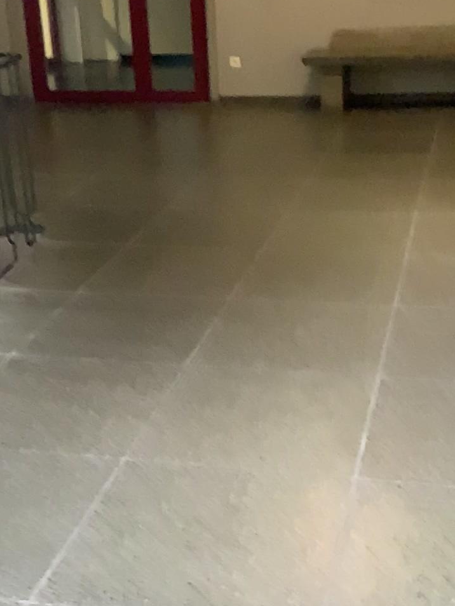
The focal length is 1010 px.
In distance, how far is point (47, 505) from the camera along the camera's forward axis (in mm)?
2786

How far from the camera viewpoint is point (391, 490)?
2.76m

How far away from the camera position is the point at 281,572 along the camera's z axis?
2.46 metres

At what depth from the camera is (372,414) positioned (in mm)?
3176

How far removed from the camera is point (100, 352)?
3716 mm

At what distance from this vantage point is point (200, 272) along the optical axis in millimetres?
4455

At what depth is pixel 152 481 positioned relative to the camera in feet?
9.45

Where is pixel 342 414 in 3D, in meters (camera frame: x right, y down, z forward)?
(0.36, 0.35, 3.19)

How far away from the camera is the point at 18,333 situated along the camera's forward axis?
3.91 m

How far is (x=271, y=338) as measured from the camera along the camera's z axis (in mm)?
3767
